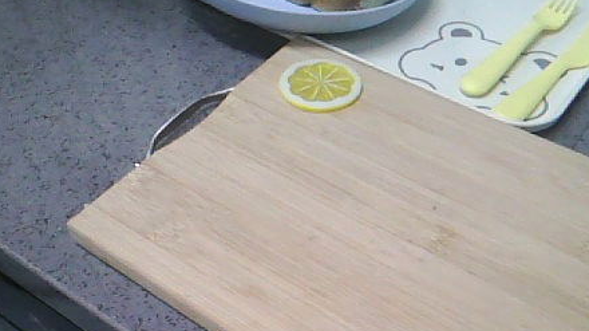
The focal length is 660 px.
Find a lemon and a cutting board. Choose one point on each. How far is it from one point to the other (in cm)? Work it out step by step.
Lemon: at (316, 86), depth ≈ 46.1 cm
Cutting board: at (387, 228), depth ≈ 38.6 cm
Gap in the image plane ≈ 10.9 cm
Depth gap = 46.1 - 38.6 = 7.5 cm
Total distance = √(gap in the image plane² + depth gap²) = √(10.9² + 7.5²) = 13.2 cm
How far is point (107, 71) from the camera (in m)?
0.505
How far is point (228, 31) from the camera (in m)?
0.536
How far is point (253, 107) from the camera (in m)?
0.453
